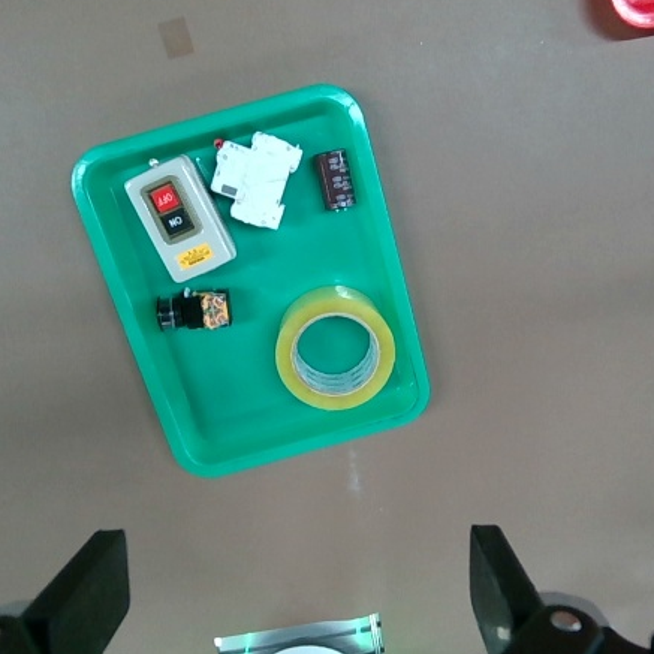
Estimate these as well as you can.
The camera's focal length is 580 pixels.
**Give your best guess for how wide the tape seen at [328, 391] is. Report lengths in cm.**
A gripper closing on the tape seen at [328, 391] needs an opening of about 10.9 centimeters.

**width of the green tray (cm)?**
The green tray has a width of 26.1 centimeters.

